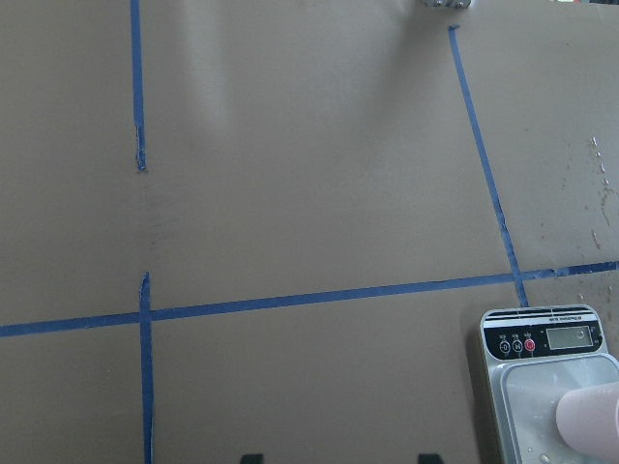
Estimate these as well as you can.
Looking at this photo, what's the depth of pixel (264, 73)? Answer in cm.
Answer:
52.3
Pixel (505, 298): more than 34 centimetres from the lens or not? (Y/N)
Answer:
Y.
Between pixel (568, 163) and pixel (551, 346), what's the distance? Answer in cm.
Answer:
24.5
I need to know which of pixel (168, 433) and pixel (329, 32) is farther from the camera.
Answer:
pixel (329, 32)
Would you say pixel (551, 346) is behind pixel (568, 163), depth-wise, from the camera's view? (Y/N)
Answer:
N.
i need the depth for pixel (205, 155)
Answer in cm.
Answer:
47.8
